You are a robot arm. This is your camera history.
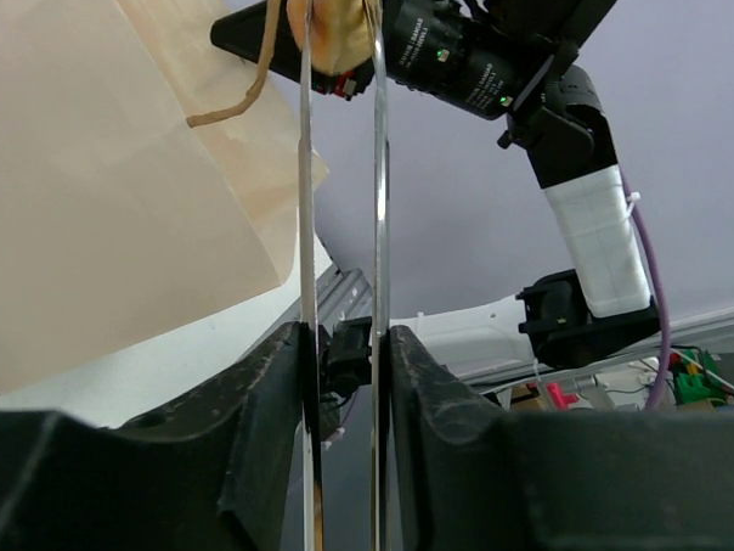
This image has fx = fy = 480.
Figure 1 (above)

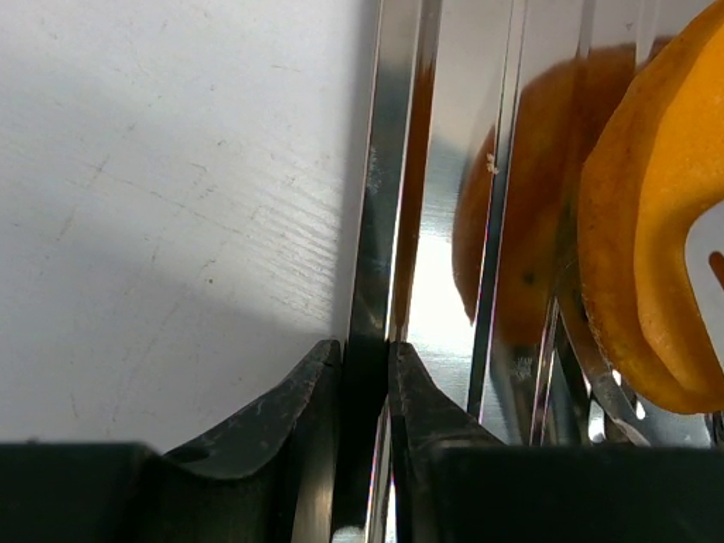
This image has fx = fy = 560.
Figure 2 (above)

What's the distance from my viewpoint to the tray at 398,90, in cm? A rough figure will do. 15
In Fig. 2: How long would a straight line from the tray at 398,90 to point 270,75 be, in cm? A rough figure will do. 3
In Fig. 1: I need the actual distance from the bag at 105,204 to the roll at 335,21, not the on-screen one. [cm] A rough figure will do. 17
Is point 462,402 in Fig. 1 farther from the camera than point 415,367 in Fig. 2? No.
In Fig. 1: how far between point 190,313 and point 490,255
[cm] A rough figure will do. 65
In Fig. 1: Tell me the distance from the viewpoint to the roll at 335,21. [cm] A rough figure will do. 28
